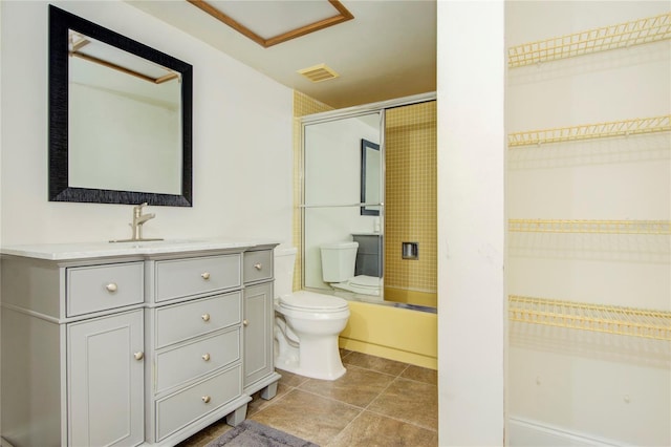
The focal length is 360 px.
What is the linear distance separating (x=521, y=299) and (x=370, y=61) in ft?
6.20

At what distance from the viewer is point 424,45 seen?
236 cm

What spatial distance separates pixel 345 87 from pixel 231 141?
1.17 m

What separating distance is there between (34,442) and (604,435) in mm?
2290

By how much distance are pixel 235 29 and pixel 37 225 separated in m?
1.49

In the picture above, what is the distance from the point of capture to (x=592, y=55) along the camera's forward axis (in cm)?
155

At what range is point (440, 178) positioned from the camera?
1184 mm

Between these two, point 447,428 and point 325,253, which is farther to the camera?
point 325,253

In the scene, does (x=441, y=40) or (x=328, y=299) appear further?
(x=328, y=299)

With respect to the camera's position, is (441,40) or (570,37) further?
(570,37)

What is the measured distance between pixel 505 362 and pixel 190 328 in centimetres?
126

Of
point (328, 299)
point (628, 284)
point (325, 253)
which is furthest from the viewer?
point (325, 253)

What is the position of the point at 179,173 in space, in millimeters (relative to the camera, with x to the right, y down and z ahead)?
(-940, -301, 2164)

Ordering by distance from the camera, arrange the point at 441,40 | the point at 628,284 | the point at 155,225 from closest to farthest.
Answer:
the point at 441,40
the point at 628,284
the point at 155,225

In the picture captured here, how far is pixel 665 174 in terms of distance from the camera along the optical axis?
1429mm

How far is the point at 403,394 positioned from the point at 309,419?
0.60 meters

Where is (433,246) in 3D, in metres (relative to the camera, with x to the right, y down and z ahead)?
(0.90, 0.21, 3.29)

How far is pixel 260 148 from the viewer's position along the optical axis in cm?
278

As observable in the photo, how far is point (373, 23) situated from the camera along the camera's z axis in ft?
6.87

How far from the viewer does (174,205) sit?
2125 mm

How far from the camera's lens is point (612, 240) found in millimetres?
1521

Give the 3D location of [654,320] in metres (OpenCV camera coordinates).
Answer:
(1.27, 0.39, 1.43)

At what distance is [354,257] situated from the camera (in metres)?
3.08
